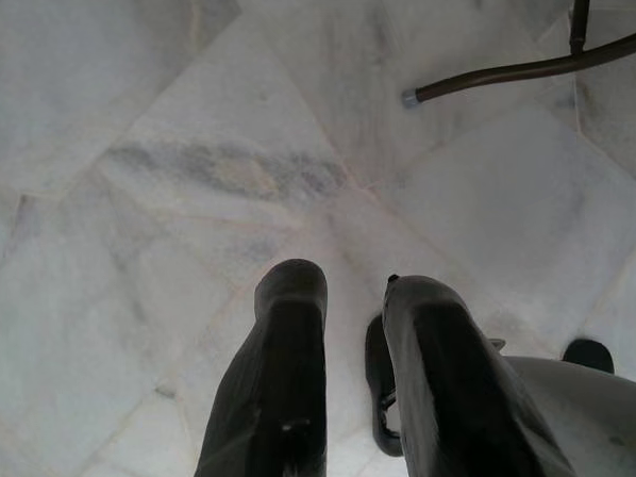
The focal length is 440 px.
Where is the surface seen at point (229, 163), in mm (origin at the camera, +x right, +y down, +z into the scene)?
(-142, -119, 699)

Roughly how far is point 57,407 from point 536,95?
2.923 feet

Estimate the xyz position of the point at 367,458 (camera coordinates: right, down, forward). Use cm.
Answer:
(7.3, 32.3, 63.9)

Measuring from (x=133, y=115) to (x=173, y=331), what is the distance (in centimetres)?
36.1

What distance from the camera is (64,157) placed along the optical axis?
72.0 centimetres

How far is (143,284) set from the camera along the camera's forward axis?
68.4cm

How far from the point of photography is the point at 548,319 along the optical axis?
0.649 m

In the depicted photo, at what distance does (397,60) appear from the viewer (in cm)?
70.8

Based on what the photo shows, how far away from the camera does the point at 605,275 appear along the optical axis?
0.654 m

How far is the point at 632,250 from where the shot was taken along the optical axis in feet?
2.157

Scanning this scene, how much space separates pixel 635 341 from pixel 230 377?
2.474 ft

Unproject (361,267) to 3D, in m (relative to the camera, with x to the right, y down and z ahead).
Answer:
(0.066, 0.045, 0.667)

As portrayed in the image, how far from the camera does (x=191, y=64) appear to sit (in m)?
0.728

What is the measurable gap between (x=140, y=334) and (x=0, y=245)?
280 millimetres

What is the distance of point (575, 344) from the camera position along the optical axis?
644mm

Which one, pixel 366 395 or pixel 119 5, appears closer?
pixel 366 395

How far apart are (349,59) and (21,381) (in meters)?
0.728

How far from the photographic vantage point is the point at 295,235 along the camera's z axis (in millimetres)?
679

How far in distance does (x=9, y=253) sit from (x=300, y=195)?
48.2cm
